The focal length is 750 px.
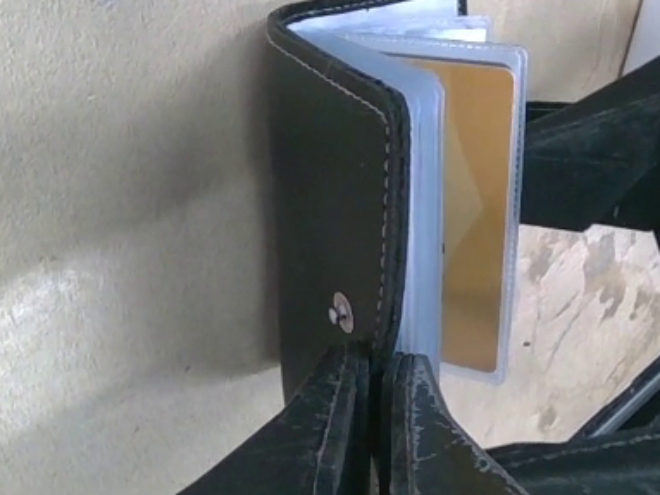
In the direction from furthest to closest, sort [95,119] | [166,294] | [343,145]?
[166,294], [95,119], [343,145]

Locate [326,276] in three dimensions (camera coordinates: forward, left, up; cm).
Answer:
(17.3, 0.0, -0.7)

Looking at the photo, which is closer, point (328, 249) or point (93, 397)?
point (328, 249)

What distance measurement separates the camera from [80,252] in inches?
7.10

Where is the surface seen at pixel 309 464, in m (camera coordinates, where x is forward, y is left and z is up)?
(0.088, 0.002, -0.025)

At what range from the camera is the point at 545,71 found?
0.266 meters

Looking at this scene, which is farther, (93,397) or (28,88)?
(93,397)

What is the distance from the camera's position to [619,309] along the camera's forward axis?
0.346m

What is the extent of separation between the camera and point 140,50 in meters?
0.176

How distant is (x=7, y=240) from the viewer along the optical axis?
17.0 cm

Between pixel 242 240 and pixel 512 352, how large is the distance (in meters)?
0.142

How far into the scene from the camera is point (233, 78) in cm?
19.2

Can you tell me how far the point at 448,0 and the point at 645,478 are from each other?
0.147m

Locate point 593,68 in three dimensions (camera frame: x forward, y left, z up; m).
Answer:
(0.284, -0.105, 0.071)

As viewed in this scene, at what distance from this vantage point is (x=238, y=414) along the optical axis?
8.72 inches

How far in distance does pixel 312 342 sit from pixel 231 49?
0.077 meters

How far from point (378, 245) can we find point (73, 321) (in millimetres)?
84

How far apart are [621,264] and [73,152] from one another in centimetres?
25.6

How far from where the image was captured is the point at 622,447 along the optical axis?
135mm

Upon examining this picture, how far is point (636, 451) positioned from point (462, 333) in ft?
0.171

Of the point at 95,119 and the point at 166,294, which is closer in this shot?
the point at 95,119

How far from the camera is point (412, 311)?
0.136 m

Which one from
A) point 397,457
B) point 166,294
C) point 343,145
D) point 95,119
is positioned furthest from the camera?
point 166,294
